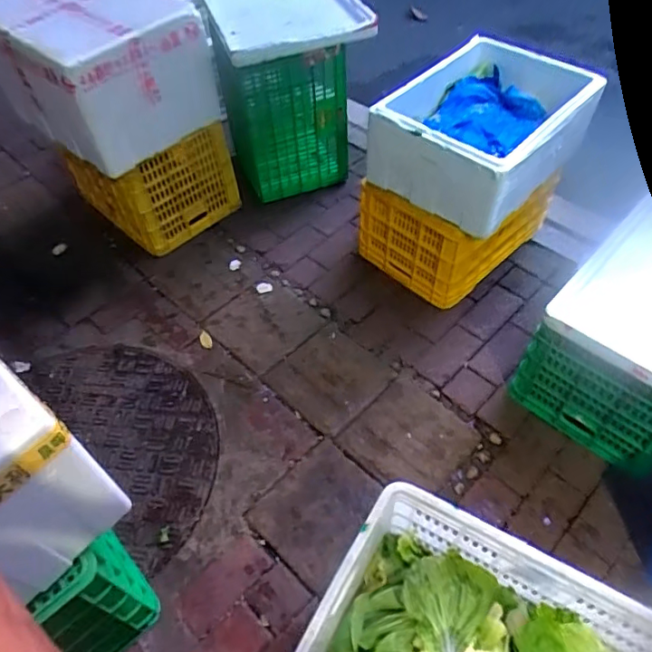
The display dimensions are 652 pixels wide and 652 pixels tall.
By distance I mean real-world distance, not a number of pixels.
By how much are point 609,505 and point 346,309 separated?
34.66 inches

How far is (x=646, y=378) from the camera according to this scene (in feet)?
3.48

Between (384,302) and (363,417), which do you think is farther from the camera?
(384,302)

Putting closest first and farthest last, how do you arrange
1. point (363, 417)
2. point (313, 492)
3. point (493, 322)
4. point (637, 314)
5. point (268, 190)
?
point (637, 314)
point (313, 492)
point (363, 417)
point (493, 322)
point (268, 190)

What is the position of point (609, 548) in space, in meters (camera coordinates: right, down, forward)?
(0.655, 0.513, 1.228)

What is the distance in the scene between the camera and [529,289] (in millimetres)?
1720

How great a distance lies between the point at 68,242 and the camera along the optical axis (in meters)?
2.02

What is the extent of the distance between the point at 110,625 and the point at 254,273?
1.08 metres

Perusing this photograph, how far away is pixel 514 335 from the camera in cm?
160.3

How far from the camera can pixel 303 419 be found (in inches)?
57.75

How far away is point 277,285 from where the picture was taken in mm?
1754

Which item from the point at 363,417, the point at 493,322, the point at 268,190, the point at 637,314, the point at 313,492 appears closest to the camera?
the point at 637,314

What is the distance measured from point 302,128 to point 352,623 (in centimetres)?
154.4

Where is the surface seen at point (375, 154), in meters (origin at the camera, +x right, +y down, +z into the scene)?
(0.139, -0.484, 1.504)

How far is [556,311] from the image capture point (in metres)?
1.16

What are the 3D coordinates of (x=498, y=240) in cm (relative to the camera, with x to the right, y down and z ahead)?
(53.8, -26.7, 166.1)

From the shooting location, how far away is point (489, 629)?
1006 mm

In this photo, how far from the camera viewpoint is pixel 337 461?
1.38 m

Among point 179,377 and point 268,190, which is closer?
point 179,377

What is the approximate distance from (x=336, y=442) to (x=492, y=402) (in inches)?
17.44

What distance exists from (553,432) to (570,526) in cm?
23.6

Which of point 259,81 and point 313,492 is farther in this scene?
point 259,81
